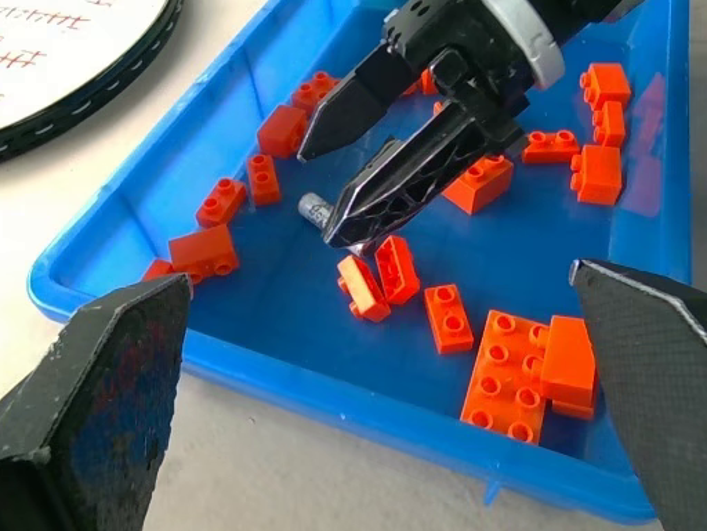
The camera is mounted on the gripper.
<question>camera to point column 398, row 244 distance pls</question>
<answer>About 254 mm</answer>
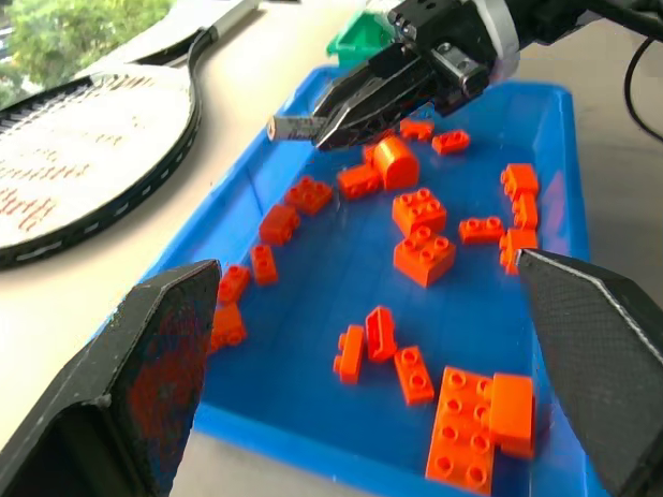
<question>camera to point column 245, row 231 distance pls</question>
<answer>About 308 mm</answer>
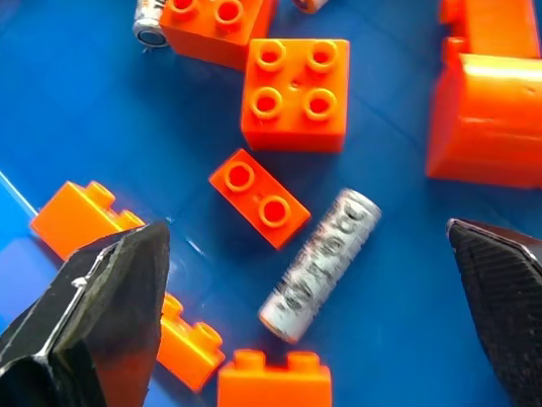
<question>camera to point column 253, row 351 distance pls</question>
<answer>About 118 mm</answer>
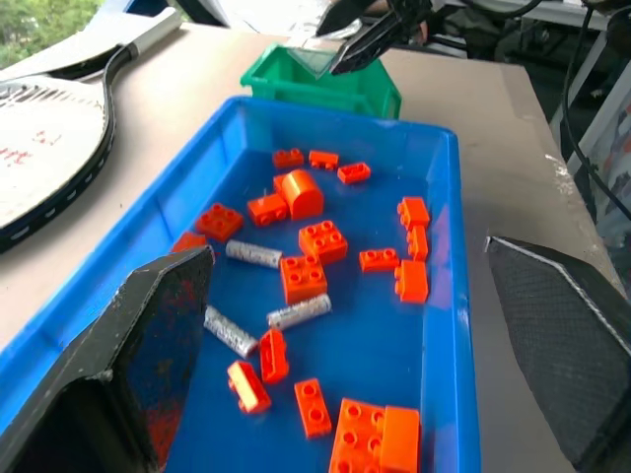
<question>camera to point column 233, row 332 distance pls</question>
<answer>About 250 mm</answer>
